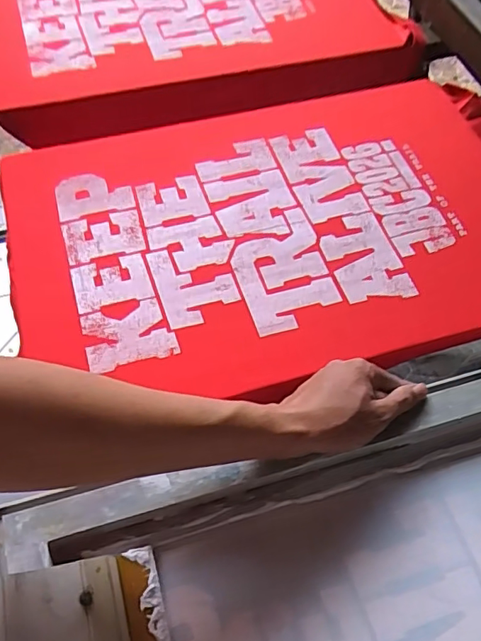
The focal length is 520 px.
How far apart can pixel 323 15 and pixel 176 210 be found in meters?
0.435

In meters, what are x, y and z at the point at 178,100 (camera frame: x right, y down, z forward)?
(-0.083, -0.297, 0.752)

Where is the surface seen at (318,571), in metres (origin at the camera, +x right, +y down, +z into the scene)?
(0.063, 0.204, 0.404)

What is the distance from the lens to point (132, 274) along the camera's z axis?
22.72 inches

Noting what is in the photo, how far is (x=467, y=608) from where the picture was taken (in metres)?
0.387

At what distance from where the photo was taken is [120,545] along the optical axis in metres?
0.415

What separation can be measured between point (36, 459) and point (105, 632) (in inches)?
5.73

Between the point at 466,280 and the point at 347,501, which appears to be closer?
the point at 347,501

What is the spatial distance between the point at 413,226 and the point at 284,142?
0.202m

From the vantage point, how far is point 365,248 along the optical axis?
23.36 inches

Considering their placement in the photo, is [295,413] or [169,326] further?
[169,326]

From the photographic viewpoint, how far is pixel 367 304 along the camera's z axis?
0.553 metres

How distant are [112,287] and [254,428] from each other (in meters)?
0.265

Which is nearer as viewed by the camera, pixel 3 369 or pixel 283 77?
pixel 3 369

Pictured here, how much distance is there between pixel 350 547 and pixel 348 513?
0.027 meters

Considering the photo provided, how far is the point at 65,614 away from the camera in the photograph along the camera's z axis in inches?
13.90

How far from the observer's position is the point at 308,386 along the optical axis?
1.445 feet

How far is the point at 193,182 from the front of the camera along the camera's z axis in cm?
65.4

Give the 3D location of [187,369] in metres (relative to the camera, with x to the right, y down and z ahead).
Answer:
(-0.051, 0.049, 0.505)

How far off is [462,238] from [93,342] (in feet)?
1.415

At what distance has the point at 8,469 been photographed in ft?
1.021

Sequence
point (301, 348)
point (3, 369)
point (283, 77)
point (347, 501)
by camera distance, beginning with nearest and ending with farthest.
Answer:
point (3, 369) < point (347, 501) < point (301, 348) < point (283, 77)

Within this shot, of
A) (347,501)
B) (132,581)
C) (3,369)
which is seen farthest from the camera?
(347,501)
